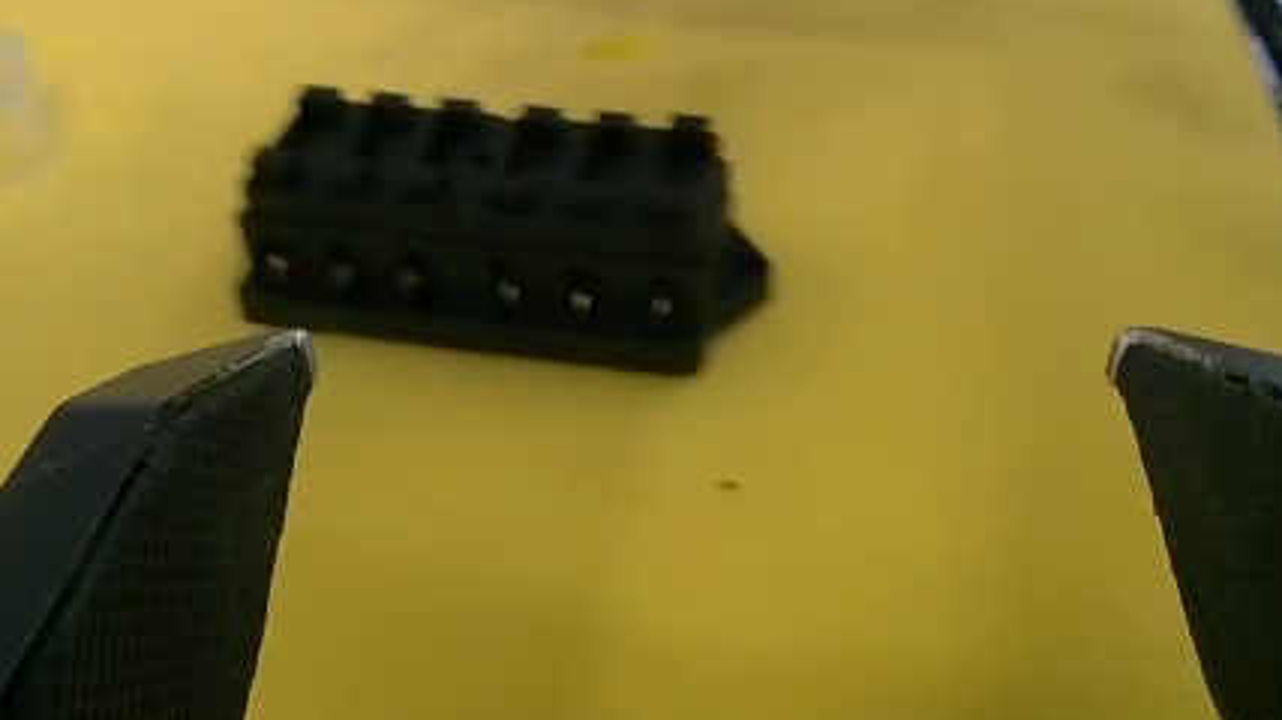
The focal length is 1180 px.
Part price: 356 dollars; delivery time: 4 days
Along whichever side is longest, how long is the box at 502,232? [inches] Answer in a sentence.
End to end, the box at 502,232 spans about 3.8 inches.
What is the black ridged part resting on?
A yellow surface
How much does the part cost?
356 dollars
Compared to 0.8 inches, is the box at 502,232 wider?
yes
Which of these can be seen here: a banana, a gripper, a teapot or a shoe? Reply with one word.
Gripper
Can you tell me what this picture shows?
A black block-shaped part with a row of small openings along its side lies on a yellow surface, with two dark gripper fingers in the foreground.
